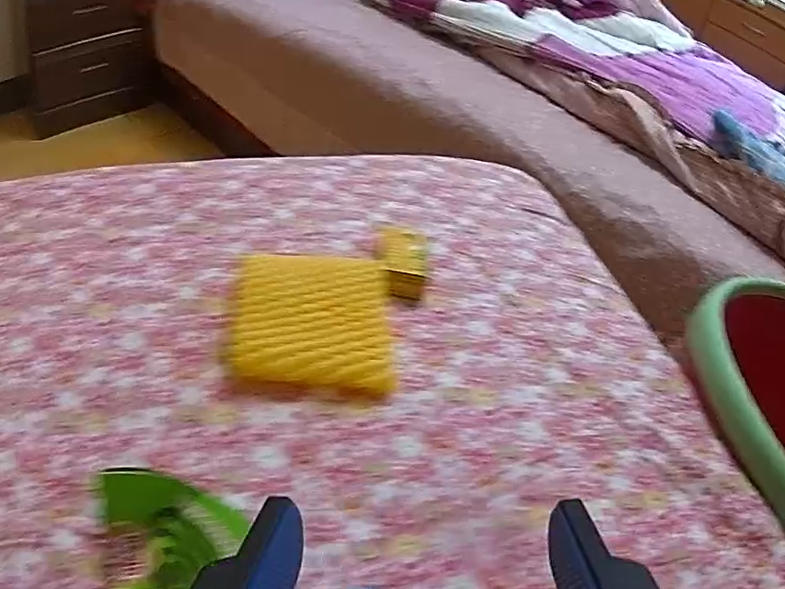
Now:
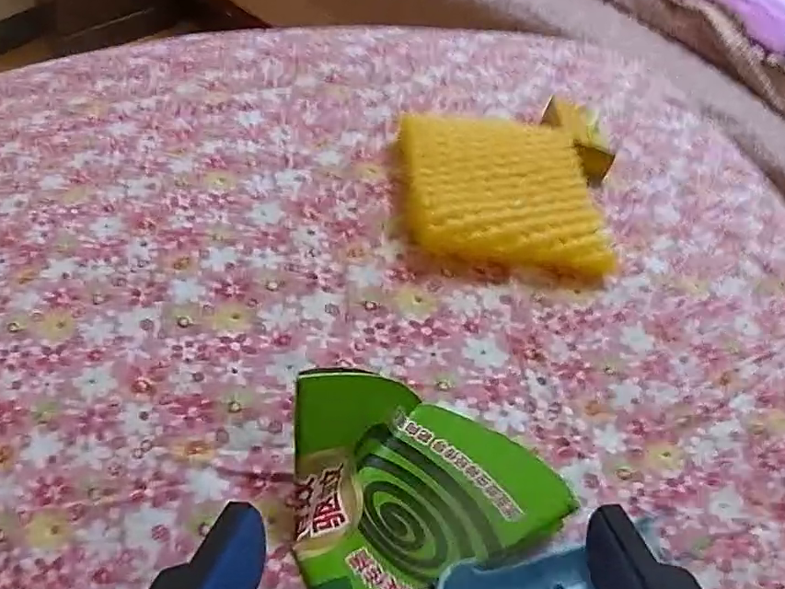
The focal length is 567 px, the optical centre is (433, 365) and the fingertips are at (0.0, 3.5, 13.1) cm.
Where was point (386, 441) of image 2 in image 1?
[177, 519]
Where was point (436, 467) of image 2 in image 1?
[204, 540]
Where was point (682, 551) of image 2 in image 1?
out of view
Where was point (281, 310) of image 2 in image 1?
[128, 419]
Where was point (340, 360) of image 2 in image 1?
[160, 458]
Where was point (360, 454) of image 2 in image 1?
[154, 526]
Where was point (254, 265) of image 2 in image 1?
[116, 383]
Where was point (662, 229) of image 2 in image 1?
[468, 344]
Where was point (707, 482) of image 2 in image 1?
[445, 568]
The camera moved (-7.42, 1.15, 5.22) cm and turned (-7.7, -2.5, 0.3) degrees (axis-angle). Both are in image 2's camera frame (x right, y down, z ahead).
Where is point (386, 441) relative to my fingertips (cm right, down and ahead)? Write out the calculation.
Same point in image 1: (177, 519)
Lens distortion: too large to triangulate
Depth ≈ 14.6 cm
Right of the camera = (x - centre x) × depth / focal length = (386 - 433) × 14.6 / 567 = -1.2 cm
Down from the camera = (y - centre y) × depth / focal length = (441 - 365) × 14.6 / 567 = 2.0 cm
From the fingertips = (right, down, depth) - fingertips = (-1.2, 2.0, 14.6) - (0.0, 3.5, 13.1) = (-1.2, -1.5, 1.5) cm
Between the fingers? no
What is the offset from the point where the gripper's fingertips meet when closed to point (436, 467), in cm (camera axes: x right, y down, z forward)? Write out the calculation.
Same point in image 1: (204, 540)
Lens distortion: too large to triangulate
Depth ≈ 14.1 cm
Right of the camera = (x - centre x) × depth / focal length = (436 - 433) × 14.1 / 567 = 0.1 cm
Down from the camera = (y - centre y) × depth / focal length = (467 - 365) × 14.1 / 567 = 2.5 cm
From the fingertips = (right, down, depth) - fingertips = (0.1, 2.5, 14.1) - (0.0, 3.5, 13.1) = (0.1, -1.0, 1.0) cm
Between the fingers? maybe
